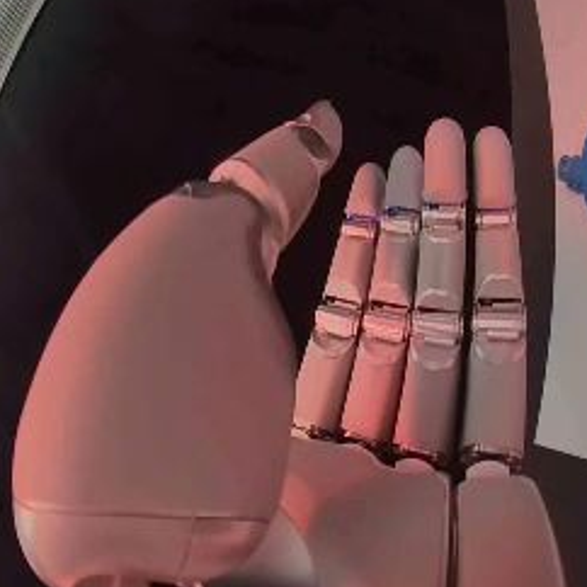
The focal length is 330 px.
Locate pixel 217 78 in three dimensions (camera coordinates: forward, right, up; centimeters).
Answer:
(71.4, -18.4, 41.6)

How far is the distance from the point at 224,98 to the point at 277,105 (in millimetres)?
136

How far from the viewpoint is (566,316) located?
203 mm

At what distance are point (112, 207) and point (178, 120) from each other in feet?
0.792

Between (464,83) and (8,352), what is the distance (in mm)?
1331

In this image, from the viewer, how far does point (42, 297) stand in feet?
2.479

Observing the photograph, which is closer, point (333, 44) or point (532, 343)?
point (532, 343)

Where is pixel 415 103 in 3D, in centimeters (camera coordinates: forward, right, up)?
(61.4, 26.0, 31.1)

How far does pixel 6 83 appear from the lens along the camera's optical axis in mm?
930

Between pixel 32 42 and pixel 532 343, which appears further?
pixel 32 42

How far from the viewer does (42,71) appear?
2.879 ft

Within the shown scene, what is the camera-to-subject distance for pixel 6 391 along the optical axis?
0.746 m

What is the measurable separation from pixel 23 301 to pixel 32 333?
0.293 feet

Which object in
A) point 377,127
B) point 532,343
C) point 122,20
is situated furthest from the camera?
point 122,20

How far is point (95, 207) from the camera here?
0.744 m

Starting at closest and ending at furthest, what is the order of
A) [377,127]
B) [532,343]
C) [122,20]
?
[532,343] → [377,127] → [122,20]

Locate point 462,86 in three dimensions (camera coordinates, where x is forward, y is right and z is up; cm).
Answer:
(59.6, 36.8, 34.4)

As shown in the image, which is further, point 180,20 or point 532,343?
point 180,20

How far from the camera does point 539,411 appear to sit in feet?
0.707

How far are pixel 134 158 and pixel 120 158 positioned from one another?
0.166ft

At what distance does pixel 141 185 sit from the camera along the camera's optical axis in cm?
72.1

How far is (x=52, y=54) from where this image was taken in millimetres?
880

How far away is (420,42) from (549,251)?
579 mm
